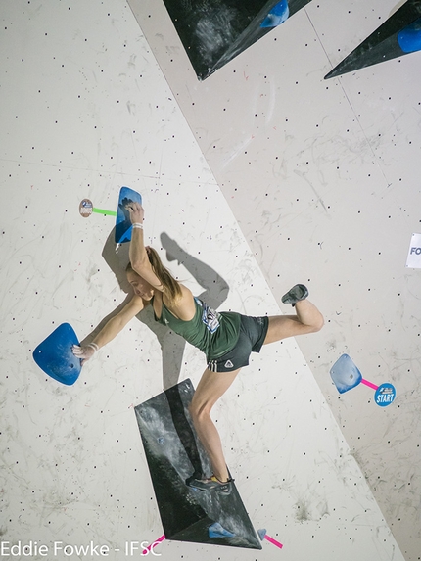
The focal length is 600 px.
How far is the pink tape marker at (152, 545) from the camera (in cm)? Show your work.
Opposite edges: (142, 554), (165, 536)
Actual size parallel to the image plane ≈ 13.1 cm
Size in pixels = sqrt((165 - 142)^2 + (554 - 536)^2) = 29 px
Distance from the camera = focal length * actual size / size in pixels = 600 * 13.1 / 29 = 271.0 cm
